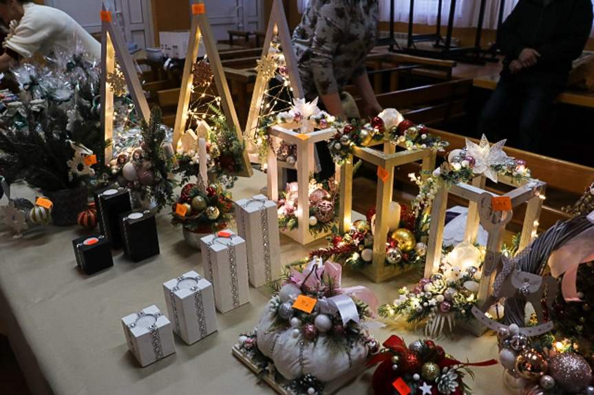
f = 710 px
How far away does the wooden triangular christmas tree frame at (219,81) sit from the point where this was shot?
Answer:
1.89 m
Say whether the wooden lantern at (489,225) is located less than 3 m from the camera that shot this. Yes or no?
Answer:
yes
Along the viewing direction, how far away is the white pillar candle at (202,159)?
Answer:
1.80 m
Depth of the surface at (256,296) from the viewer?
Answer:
1.60 m
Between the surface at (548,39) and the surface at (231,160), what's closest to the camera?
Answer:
the surface at (231,160)
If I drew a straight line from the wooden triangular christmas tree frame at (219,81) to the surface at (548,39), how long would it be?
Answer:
1.28 m
